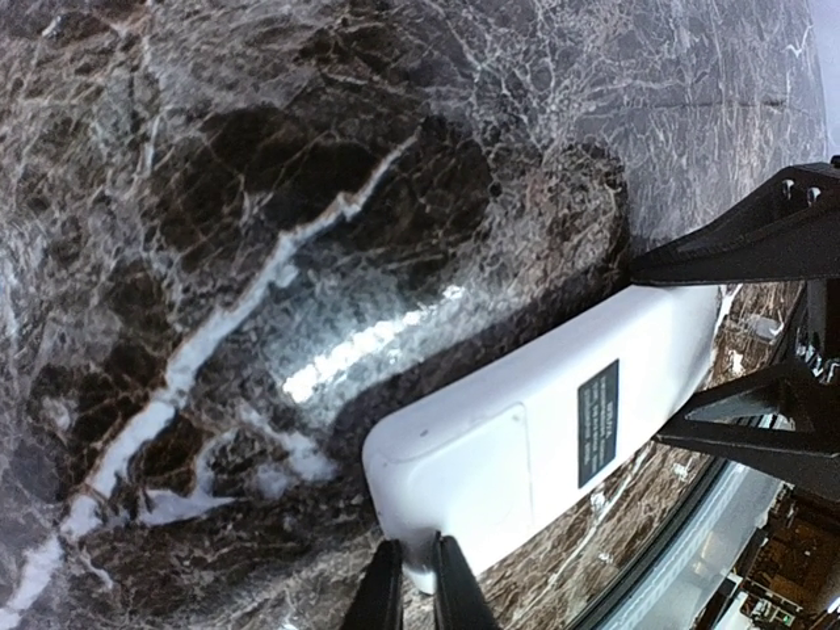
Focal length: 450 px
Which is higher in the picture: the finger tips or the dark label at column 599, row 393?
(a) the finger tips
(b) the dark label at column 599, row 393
b
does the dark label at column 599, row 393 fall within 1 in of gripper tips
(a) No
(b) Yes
a
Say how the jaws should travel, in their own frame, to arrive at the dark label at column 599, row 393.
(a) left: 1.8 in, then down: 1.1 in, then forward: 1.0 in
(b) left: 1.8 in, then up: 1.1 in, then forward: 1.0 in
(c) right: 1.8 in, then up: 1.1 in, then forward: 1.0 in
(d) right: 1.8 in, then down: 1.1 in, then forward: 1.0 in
c
